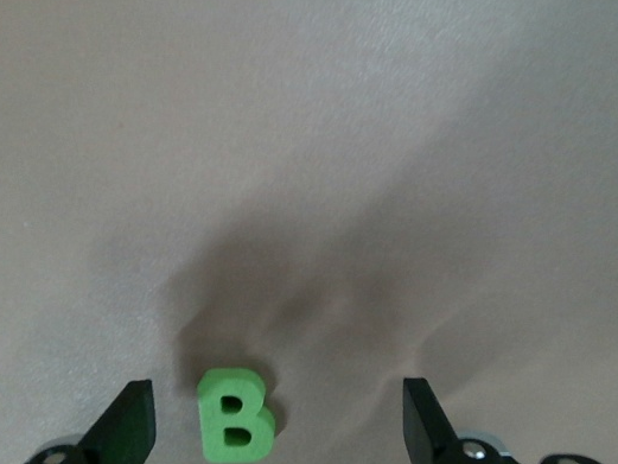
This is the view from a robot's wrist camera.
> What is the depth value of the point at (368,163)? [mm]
148 millimetres
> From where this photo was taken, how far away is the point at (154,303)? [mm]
159 millimetres
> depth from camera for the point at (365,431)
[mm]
161 millimetres
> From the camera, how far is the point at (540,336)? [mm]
153 millimetres
